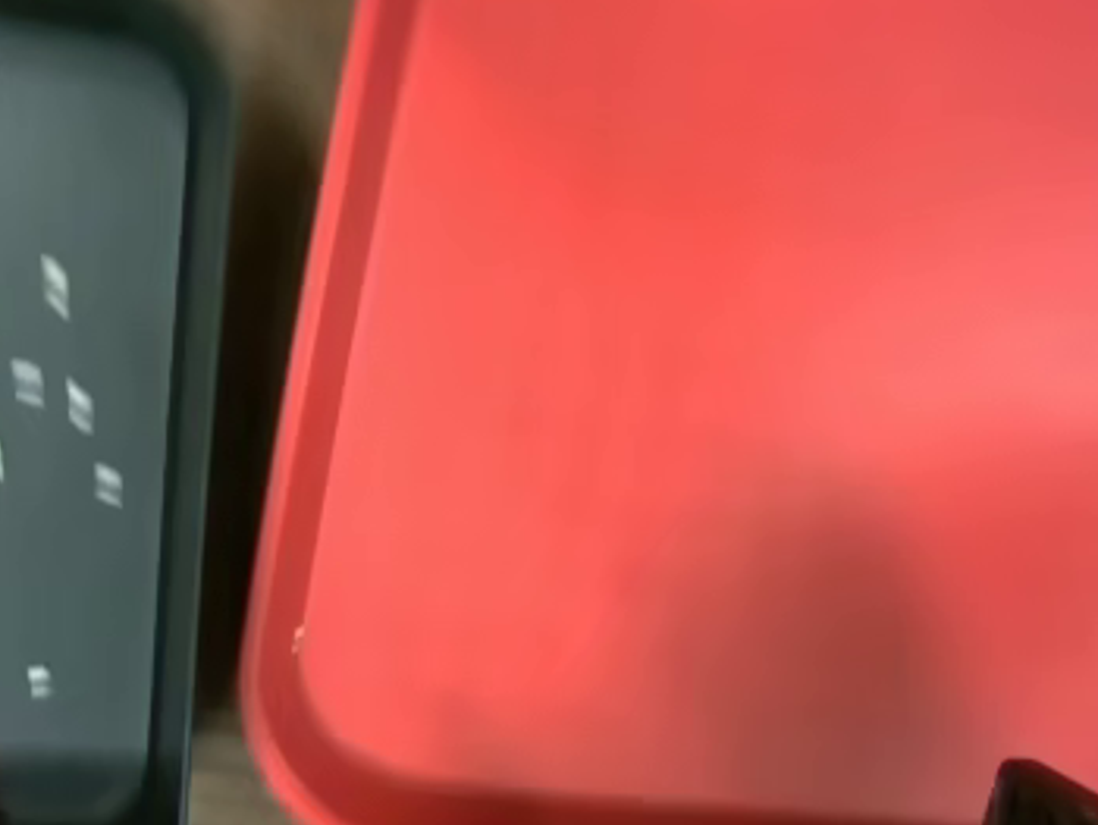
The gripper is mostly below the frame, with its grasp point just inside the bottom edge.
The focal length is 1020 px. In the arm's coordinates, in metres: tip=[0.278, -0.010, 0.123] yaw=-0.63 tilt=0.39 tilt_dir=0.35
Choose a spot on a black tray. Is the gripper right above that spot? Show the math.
Black tray: at (76, 114)
Going straight down, the gripper lands at: (351, 519)
Offset right in the picture: about -0.054 m
Offset up in the picture: about 0.087 m
Picture right, in the arm's axes = (cos(yaw), sin(yaw)) = (cos(-0.63), sin(-0.63)) = (0.808, -0.589)
Picture up, in the arm's axes = (-sin(yaw), cos(yaw)) = (0.589, 0.808)
Move = offset right * picture right + offset up * picture up = -0.054 * (0.808, -0.589) + 0.087 * (0.589, 0.808) = (0.008, 0.102) m
New position = tip + move = (0.278, -0.010) + (0.008, 0.102) = (0.286, 0.092) m
Length of the move = sqrt(0.008^2 + 0.102^2) = 0.102 m
Lined up (within 0.02 m)? 0.102 >= 0.02, so no
